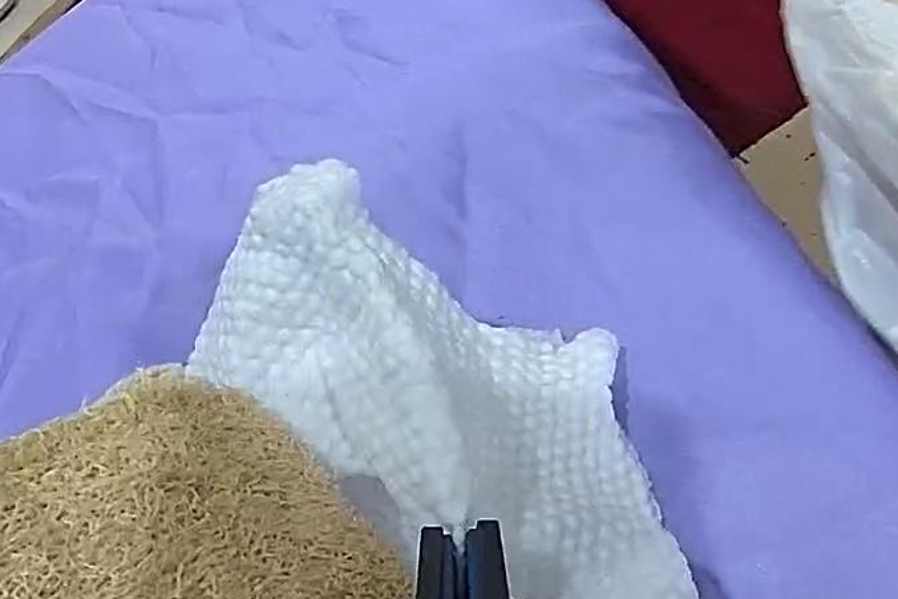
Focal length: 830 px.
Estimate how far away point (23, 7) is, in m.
0.682
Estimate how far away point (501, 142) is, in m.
0.231
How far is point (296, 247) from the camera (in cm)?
14.3
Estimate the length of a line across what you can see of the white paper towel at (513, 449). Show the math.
Real size ≈ 9.9 cm
Endpoints: (224, 265), (688, 561)
Size in pixels = sqrt((688 - 224)^2 + (561 - 265)^2) = 550 px
